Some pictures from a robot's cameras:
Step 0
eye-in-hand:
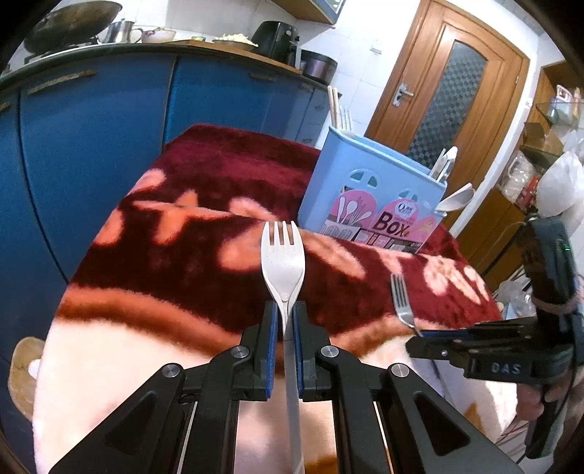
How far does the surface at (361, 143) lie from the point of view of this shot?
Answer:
around 0.183 m
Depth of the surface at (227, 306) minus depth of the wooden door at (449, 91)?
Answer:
around -0.731 m
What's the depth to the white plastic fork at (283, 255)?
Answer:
around 0.133 m
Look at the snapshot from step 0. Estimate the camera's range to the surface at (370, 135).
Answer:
around 1.309 m
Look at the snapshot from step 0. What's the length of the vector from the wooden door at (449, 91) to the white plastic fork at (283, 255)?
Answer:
around 1.623 m
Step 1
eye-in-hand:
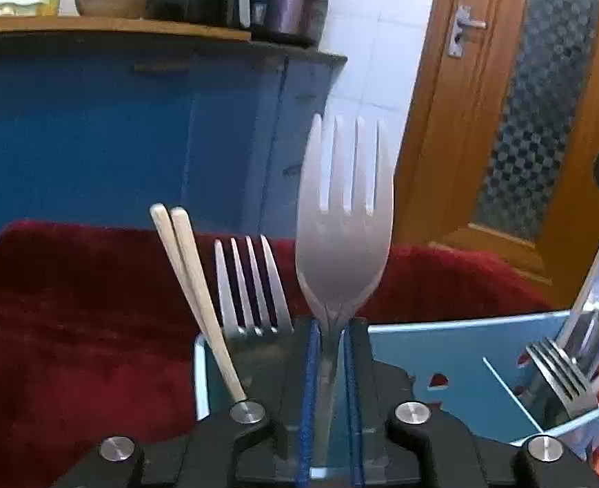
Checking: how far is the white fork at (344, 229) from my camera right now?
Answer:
around 0.119 m
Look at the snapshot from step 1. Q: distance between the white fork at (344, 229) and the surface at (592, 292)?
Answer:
around 0.146 m
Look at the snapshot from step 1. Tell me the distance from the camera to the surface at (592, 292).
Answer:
around 0.175 m
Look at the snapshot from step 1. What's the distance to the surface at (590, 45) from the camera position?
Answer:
around 1.032 m
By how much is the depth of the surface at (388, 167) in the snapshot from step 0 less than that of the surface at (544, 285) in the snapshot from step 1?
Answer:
1.168 m
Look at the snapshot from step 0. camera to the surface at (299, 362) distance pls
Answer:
around 0.078 m
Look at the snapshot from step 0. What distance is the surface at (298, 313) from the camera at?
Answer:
around 0.106 m
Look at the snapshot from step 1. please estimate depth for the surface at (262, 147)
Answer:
around 1.116 m
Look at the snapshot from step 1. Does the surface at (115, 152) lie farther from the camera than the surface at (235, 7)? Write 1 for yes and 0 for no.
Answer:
0
